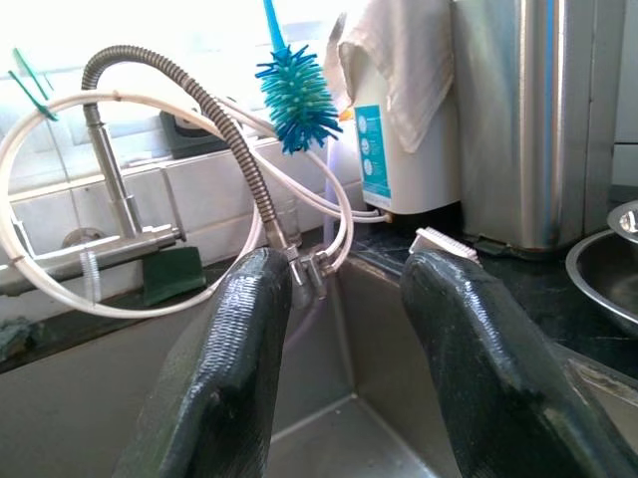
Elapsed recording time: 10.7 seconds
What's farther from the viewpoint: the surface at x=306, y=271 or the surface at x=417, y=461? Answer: surface at x=417, y=461
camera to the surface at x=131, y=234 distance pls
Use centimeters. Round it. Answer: 39
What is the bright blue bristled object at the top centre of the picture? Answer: A cleaning brush.
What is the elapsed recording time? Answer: 10.7 seconds
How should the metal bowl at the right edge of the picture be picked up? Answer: Grip it firmly by its rim.
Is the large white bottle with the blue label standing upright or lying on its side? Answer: The bottle is standing upright.
